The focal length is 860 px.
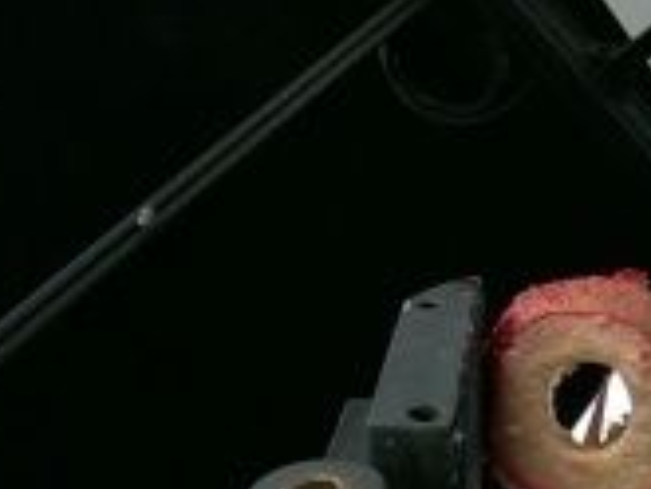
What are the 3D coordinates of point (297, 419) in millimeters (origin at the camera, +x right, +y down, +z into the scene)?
(-38, 272, 1356)

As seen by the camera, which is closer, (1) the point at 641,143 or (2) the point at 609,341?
(2) the point at 609,341

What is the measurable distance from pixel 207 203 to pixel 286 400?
1.064ft

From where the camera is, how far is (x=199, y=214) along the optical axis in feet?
4.524

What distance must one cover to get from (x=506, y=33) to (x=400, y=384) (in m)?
1.494

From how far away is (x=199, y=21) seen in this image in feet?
4.788

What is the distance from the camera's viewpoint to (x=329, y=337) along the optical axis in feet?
4.583

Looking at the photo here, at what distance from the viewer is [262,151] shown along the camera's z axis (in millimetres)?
1429

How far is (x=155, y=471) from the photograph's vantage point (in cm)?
128.6

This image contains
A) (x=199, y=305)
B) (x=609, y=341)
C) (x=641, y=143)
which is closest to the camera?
(x=609, y=341)

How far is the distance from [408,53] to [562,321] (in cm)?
150.5

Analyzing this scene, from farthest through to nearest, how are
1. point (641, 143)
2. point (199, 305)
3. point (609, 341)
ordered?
point (641, 143) → point (199, 305) → point (609, 341)

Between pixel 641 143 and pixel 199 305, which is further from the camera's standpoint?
pixel 641 143

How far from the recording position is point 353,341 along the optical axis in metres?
1.405

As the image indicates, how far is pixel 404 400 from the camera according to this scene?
0.077m

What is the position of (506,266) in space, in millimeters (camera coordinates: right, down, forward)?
(324, 38, 1505)

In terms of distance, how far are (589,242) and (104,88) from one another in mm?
858

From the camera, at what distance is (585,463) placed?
0.089 m

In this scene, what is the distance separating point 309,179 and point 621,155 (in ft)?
1.822

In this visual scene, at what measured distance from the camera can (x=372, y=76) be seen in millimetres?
1517

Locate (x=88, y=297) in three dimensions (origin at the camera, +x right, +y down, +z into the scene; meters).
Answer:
(-0.318, 0.077, 1.296)

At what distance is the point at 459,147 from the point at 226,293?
48.4 cm

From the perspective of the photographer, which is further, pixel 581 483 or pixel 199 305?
pixel 199 305
